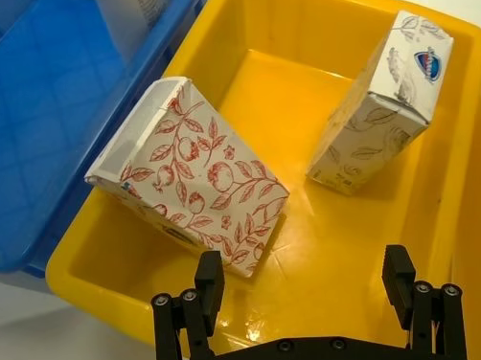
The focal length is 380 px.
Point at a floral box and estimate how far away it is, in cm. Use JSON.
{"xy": [190, 178], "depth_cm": 18.6}
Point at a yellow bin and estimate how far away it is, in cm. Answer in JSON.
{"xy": [329, 232], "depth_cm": 26.3}
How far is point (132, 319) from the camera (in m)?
0.168
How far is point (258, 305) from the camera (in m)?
0.243
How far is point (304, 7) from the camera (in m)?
0.268
